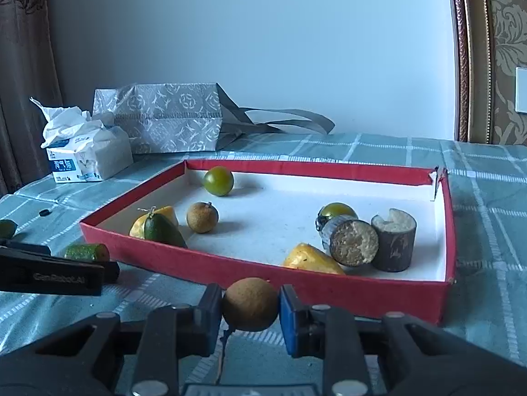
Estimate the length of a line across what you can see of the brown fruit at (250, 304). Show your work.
Physical size ≈ 2.0 cm
Edges: (250, 277), (250, 331)
Apparent size = 331 − 277 = 54 px
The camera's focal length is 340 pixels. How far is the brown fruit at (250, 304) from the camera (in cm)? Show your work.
Distance from the camera = focal length × physical size ÷ apparent size = 340 × 2.0 ÷ 54 = 12.6 cm
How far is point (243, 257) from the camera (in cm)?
28.2
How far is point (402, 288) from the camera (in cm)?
17.6
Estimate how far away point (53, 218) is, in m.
0.411
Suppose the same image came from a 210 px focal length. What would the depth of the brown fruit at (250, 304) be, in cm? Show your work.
Distance from the camera = focal length × physical size ÷ apparent size = 210 × 2.0 ÷ 54 = 7.8 cm
